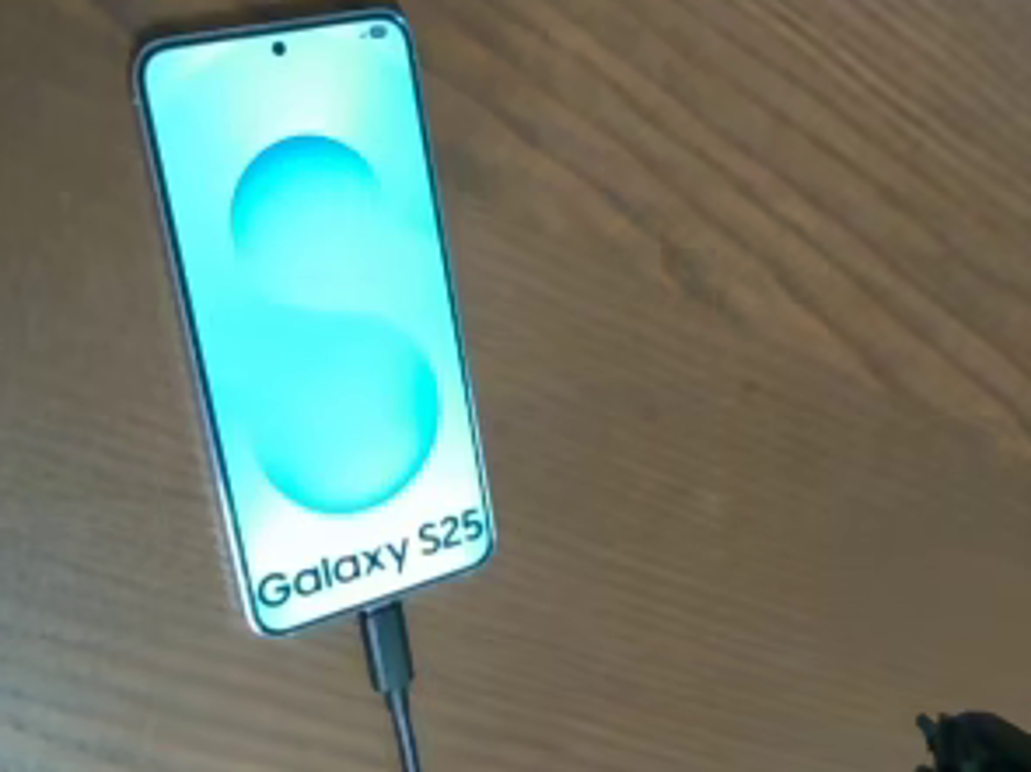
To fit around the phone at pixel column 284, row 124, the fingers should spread 6.9 centimetres.
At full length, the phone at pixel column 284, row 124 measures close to 14.4 centimetres.
